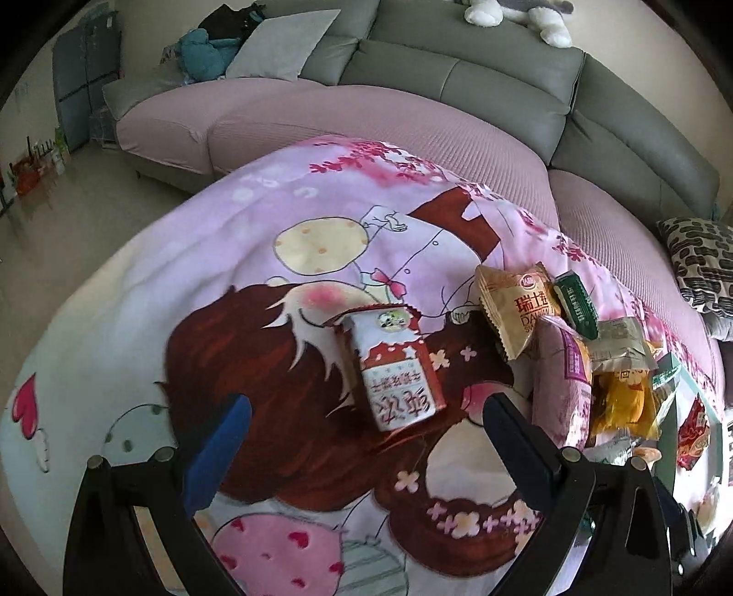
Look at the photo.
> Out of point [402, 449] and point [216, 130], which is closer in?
Looking at point [402, 449] and point [216, 130], the camera sits closer to point [402, 449].
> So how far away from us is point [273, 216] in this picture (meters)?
Looking through the camera, point [273, 216] is about 0.21 m away.
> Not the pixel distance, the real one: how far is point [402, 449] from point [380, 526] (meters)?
The distance from point [402, 449] to point [380, 526] is 0.04 m.
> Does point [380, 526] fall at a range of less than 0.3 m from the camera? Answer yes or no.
Yes
